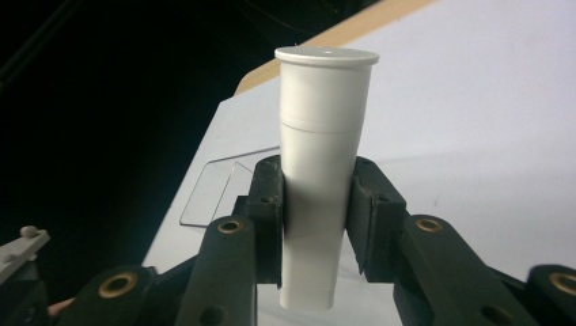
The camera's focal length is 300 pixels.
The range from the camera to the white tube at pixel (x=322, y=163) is 8.2 centimetres.
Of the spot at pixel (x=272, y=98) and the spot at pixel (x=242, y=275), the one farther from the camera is the spot at pixel (x=272, y=98).
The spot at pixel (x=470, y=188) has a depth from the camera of 20.1 centimetres.
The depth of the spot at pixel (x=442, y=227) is 6.8 centimetres.
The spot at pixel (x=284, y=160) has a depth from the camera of 8.8 centimetres.
